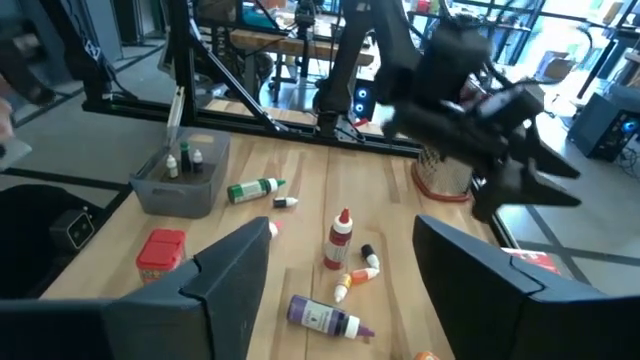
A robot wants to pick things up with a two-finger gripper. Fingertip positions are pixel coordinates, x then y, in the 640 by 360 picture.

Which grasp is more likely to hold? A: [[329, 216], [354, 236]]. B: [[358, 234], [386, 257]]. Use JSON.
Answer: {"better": "A", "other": "misses"}

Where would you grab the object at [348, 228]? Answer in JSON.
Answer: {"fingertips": [[328, 222], [356, 230]]}

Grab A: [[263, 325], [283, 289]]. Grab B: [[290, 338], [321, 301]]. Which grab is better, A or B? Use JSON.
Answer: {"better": "B", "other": "misses"}

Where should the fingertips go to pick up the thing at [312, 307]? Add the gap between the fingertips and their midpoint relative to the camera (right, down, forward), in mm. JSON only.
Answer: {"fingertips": [[331, 355], [332, 301]], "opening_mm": 79, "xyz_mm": [19, 205, 443]}

